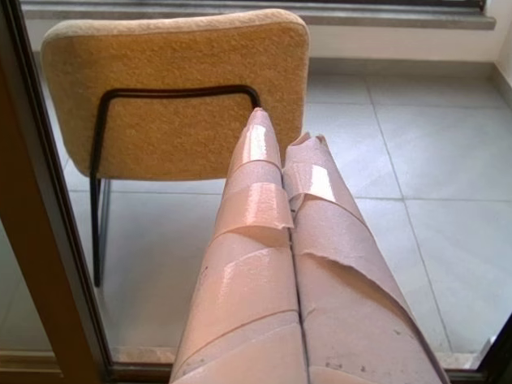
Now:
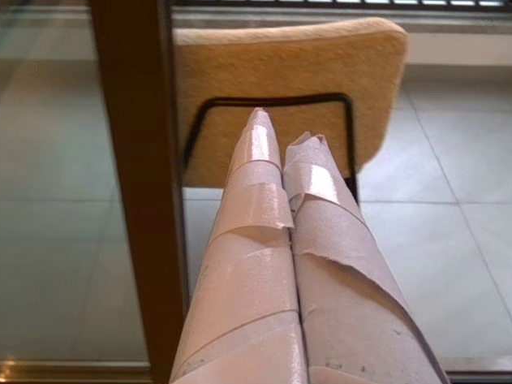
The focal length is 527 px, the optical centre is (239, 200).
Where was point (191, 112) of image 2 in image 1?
[94, 103]
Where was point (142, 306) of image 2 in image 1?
[32, 296]
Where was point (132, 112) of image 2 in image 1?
out of view
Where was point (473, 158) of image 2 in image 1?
[425, 154]
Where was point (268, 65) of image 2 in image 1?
[165, 57]
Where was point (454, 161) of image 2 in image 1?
[405, 157]
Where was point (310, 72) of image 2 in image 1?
[209, 64]
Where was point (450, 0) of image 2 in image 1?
out of view
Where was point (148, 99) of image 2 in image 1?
out of view
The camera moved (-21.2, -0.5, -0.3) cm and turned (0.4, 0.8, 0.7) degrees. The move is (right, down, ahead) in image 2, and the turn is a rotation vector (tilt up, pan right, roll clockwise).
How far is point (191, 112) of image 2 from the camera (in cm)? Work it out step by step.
Match in image 1: (94, 103)
Lens distortion: small
Corrected for the turn = (94, 103) rotated by (-0.4, -0.8, -0.7) degrees = (85, 108)
Shift in x = 85 - 191 = -106 px
Pixels from centre = 85 - 239 = -154 px
Depth = (focal length * move right - pixels from centre * move ahead) / shift = (527 * (-21.2) - (-154) * (-0.3)) / (-106) = (-11172.4 - 46.2) / (-106) = -11218.6 / (-106) = 105.8 cm
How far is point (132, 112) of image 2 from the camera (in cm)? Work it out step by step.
Match in image 1: out of view, so can't triangulate
Depth by eye ~ 66.3 cm
